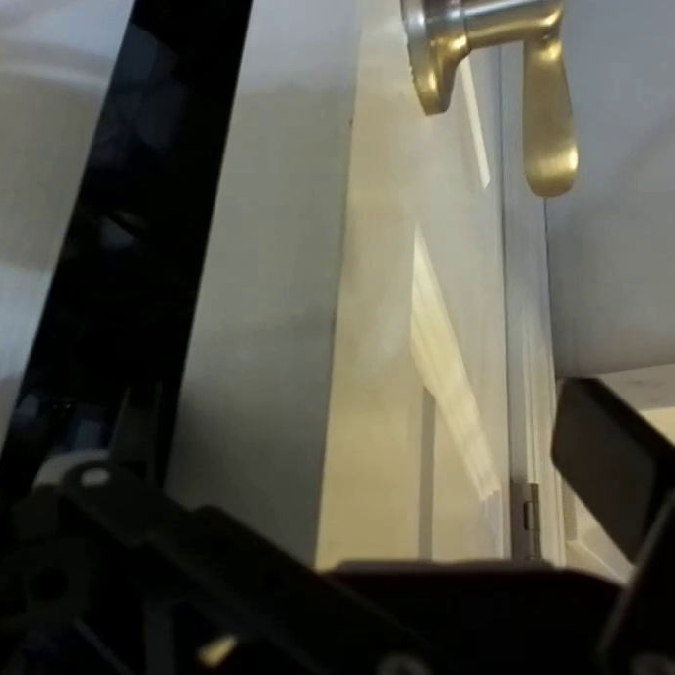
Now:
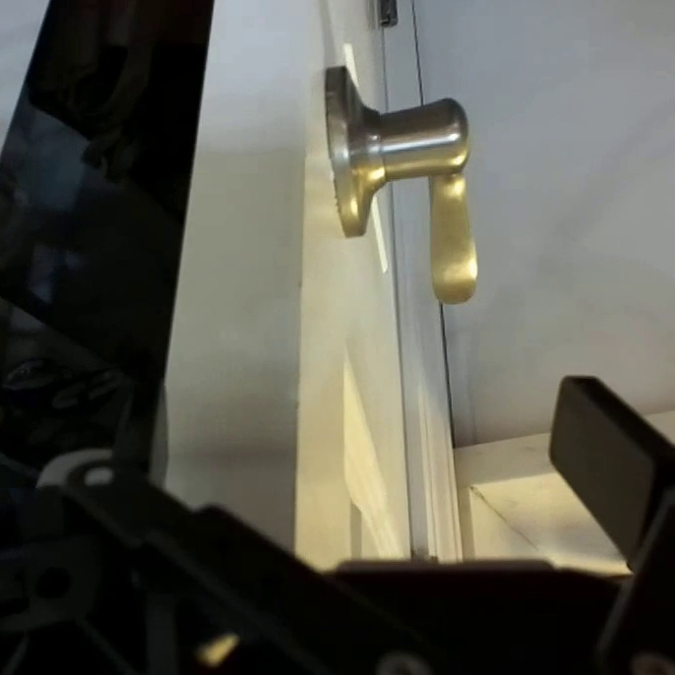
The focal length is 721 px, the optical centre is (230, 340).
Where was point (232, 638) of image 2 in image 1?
on the gripper
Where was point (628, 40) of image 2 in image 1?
out of view
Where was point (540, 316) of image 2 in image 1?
[657, 241]
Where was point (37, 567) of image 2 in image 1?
on the gripper
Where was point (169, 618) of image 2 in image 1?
on the gripper
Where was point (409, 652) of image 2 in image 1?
on the gripper
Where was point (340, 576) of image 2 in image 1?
on the gripper
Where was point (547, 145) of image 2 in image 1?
[674, 57]
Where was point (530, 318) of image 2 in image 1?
[645, 243]
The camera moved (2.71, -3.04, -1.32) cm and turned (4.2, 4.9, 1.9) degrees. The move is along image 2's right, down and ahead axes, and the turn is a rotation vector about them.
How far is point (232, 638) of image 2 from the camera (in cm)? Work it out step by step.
Match in image 1: it moves with the camera, so can't triangulate
Depth by eye ≈ 8.2 cm
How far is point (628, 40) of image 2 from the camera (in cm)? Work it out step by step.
Match in image 1: out of view, so can't triangulate
Depth by eye ≈ 84.4 cm
